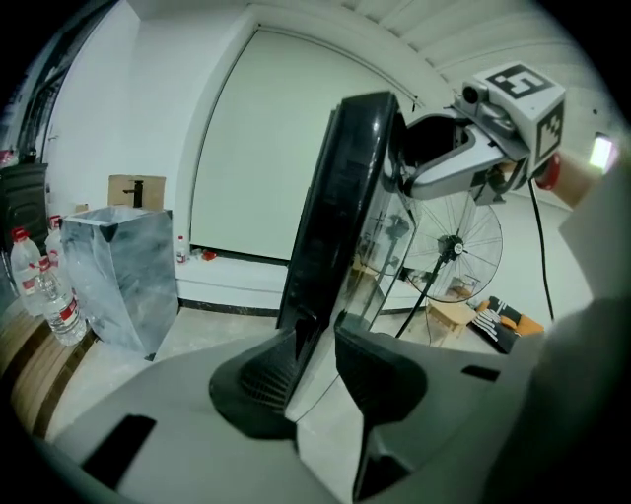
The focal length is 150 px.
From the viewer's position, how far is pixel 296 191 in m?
1.130

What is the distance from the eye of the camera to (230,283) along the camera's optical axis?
3.462 ft

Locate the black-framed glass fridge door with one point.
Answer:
(345, 197)

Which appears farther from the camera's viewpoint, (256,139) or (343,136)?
(256,139)

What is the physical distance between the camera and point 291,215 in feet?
3.899

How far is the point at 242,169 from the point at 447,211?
2.614 metres

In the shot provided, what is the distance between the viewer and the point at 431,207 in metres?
1.594

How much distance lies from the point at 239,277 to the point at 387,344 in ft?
3.896

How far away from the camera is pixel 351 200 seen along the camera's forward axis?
3.09 inches

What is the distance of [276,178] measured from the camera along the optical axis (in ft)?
3.465

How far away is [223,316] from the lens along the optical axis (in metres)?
1.100

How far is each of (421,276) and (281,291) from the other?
6.992 ft

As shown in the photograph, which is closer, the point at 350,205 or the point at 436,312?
the point at 350,205

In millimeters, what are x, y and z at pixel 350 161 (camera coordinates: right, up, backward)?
(20, 51, -73)

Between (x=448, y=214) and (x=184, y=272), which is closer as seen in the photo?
(x=184, y=272)

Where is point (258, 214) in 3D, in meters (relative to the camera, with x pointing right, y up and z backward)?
(-0.433, 0.319, -1.118)

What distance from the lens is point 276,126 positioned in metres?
0.905

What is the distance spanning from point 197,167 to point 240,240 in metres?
0.669
